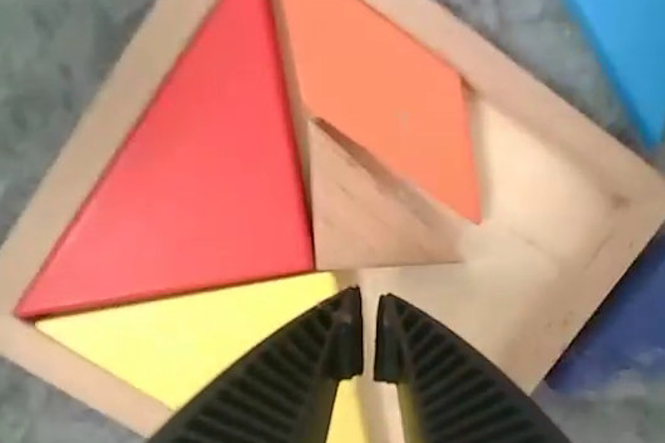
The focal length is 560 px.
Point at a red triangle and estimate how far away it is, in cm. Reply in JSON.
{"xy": [197, 207], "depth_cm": 13.2}
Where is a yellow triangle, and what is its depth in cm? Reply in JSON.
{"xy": [166, 345], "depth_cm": 13.5}
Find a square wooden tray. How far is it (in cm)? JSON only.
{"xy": [574, 205], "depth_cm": 14.0}
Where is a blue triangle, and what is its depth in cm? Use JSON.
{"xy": [640, 23], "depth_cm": 12.8}
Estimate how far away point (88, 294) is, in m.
0.133
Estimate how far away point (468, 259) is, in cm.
14.1
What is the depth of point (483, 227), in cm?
14.0
